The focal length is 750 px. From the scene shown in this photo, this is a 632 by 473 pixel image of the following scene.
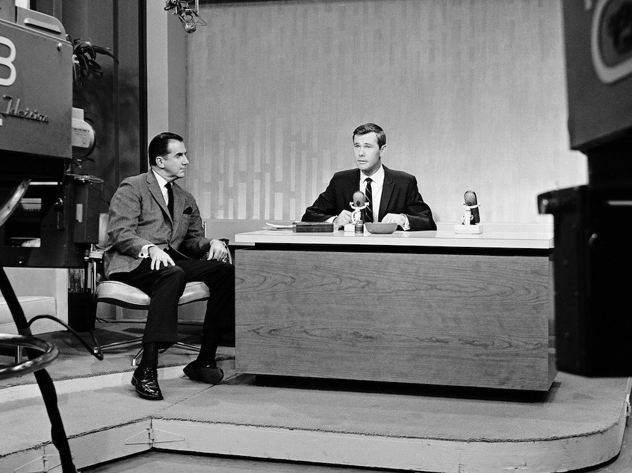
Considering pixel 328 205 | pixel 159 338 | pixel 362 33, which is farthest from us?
pixel 362 33

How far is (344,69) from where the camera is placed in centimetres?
525

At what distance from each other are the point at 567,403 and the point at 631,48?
2.52 meters

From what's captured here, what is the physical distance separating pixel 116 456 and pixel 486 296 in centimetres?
154

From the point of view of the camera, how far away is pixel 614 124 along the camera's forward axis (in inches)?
31.1

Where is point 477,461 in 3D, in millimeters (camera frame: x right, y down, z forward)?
(536, 747, 2502)

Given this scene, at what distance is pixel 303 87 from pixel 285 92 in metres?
0.14

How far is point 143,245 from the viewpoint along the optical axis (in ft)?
11.6

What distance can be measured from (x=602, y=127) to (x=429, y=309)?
2.32 meters

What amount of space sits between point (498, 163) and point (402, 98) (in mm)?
790

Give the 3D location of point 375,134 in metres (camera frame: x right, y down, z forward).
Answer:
(0.33, -0.56, 4.14)

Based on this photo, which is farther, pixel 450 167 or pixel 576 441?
pixel 450 167

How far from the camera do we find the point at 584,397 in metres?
3.14

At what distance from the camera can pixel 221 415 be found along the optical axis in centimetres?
284

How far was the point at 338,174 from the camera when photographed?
439 centimetres

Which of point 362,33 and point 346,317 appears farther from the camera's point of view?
point 362,33

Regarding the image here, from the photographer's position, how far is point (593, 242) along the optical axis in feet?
2.90

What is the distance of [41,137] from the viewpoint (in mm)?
1369

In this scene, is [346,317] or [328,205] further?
[328,205]

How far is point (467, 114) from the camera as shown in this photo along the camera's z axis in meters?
5.08

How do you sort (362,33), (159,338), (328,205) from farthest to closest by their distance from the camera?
(362,33)
(328,205)
(159,338)

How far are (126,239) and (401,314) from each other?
1.36 m

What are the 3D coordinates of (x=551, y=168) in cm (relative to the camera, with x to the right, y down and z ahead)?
(155, -45, 498)
